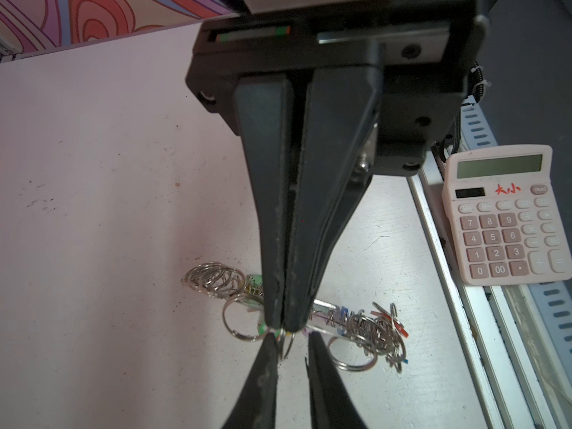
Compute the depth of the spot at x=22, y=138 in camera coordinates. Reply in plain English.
Maybe 0.420 m.

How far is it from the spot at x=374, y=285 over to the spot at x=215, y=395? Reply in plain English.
The distance is about 0.215 m.

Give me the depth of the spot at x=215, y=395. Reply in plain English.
0.272 m, roughly.

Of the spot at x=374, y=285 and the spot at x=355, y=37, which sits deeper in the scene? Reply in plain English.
The spot at x=374, y=285 lies farther out.

